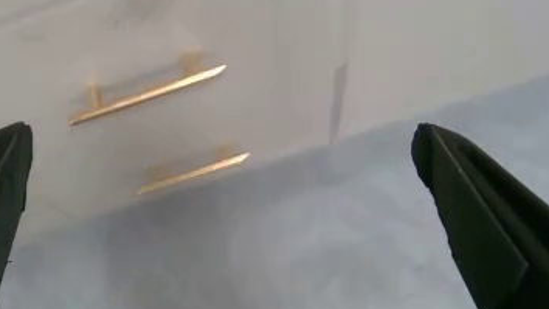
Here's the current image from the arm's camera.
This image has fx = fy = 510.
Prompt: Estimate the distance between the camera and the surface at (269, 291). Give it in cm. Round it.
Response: 85 cm

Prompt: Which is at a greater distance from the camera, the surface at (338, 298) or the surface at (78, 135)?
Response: the surface at (338, 298)

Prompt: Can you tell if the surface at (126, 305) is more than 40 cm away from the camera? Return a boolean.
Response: true

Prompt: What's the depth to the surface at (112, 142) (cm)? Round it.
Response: 55 cm

